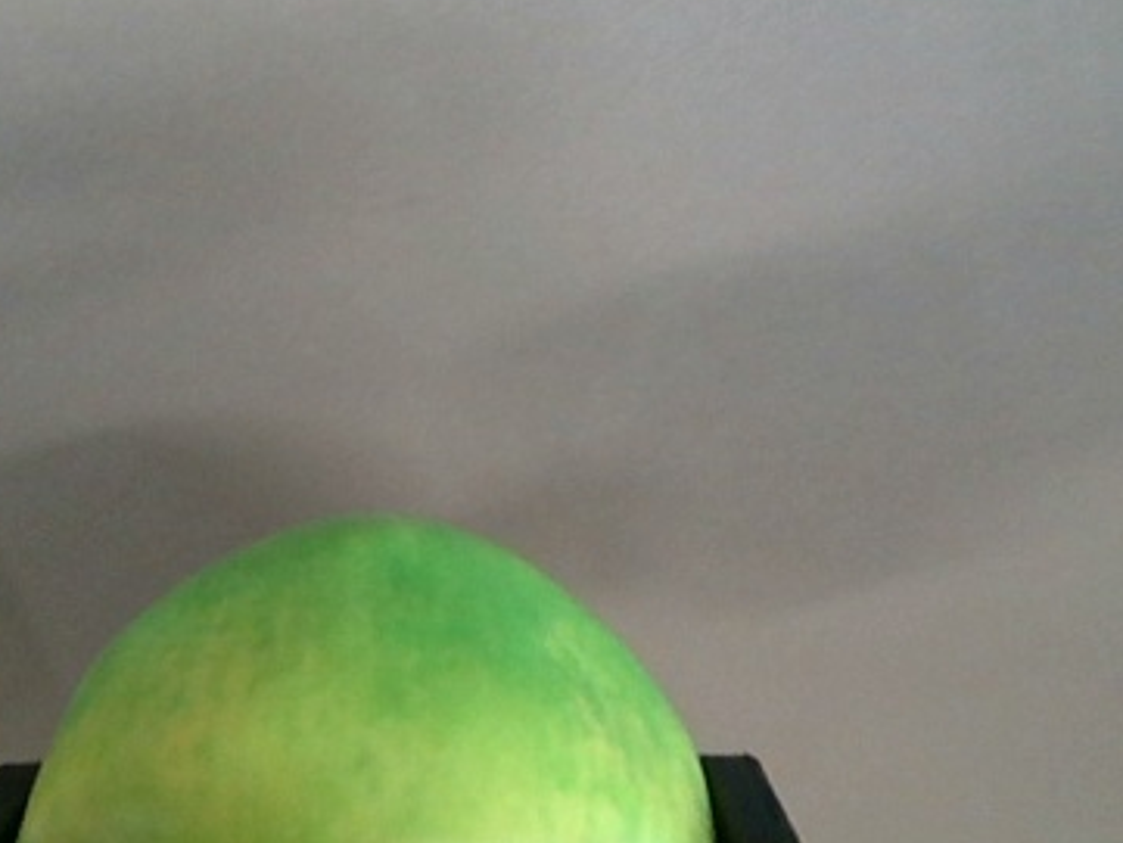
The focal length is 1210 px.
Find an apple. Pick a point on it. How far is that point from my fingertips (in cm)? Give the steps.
Where the fingertips would meet: pixel (379, 791), depth ≈ 16.4 cm
Apple: pixel (371, 832), depth ≈ 10.9 cm
Ahead = object depth − fingertip depth = 10.9 − 16.4 = -5.5 cm
Right of the fingertips ≈ 0.3 cm
Down from the fingertips ≈ -1.6 cm
Straight-line distance = √(ahead² + right² + down²) = √((-5.5)² + 0.3² + (-1.6)²) = 5.7 cm
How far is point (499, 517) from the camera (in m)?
0.25
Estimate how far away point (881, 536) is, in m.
0.26
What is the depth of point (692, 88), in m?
0.23
